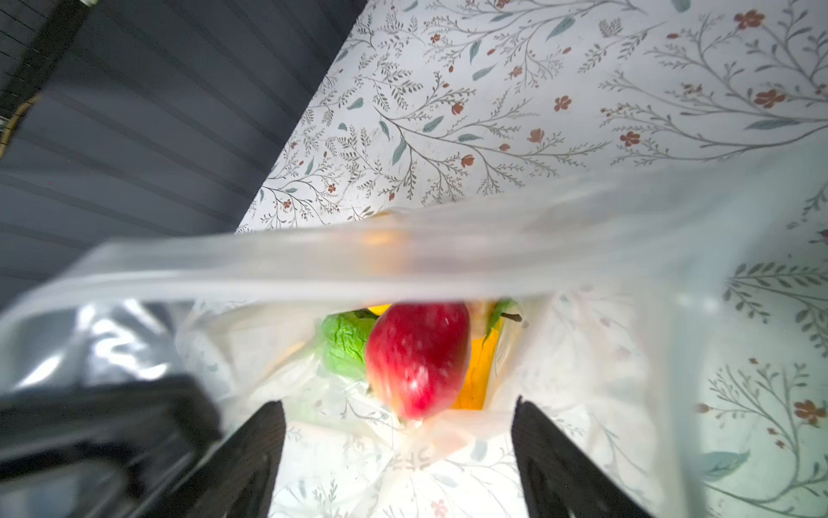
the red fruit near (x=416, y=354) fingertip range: 5.6 centimetres
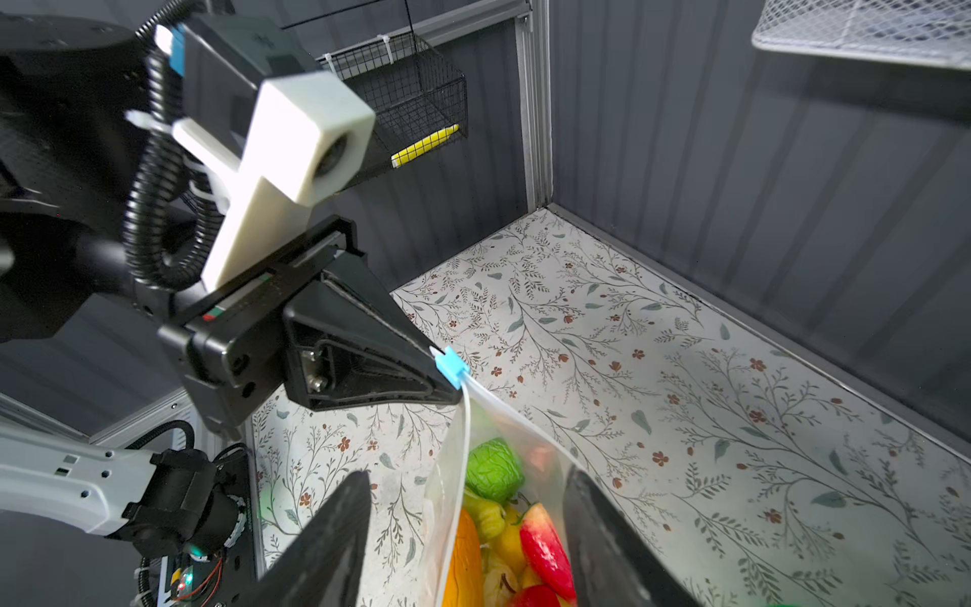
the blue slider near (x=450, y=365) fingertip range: 5.7 centimetres
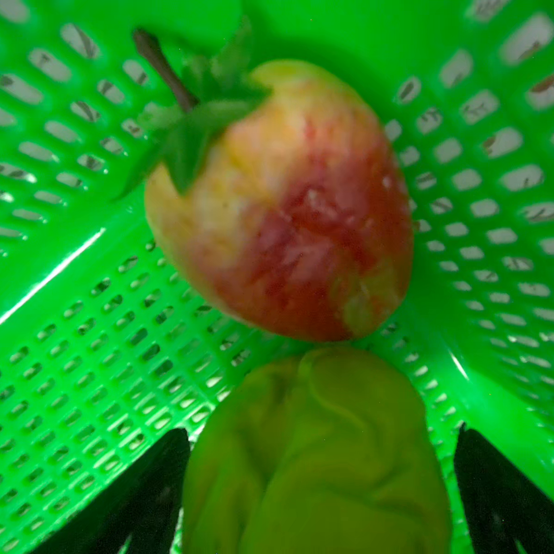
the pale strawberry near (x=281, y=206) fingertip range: 7.2 centimetres
